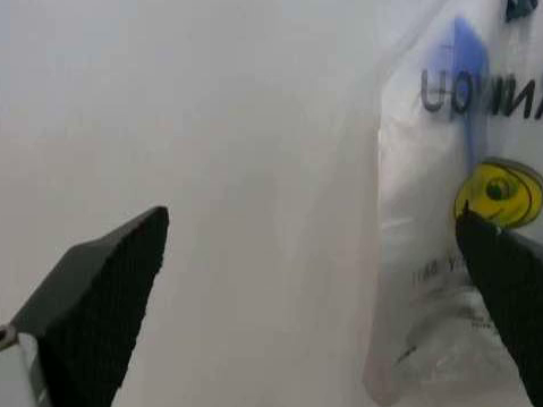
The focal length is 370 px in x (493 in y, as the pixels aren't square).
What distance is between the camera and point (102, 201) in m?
0.408

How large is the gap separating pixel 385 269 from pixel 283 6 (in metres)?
0.222

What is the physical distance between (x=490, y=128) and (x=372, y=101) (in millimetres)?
131

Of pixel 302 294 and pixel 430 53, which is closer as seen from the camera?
pixel 430 53

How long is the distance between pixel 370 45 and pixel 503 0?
134mm

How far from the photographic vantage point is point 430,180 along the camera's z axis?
36.2cm

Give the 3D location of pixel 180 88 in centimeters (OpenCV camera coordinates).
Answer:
(-9.4, -8.9, 38.7)

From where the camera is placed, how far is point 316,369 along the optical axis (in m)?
0.450

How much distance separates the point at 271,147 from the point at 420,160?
0.498 feet

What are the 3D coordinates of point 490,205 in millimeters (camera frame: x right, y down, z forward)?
(246, 2, 406)

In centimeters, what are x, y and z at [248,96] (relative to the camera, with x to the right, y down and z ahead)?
(-2.3, -8.4, 39.0)

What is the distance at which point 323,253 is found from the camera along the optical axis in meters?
0.424

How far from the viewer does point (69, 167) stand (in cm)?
40.1

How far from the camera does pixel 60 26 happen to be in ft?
1.225

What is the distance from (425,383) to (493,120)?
0.252 metres

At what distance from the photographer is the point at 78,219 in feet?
1.349

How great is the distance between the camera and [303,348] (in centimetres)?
44.5

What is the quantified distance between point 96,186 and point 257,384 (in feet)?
0.840

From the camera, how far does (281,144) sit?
40.0 centimetres
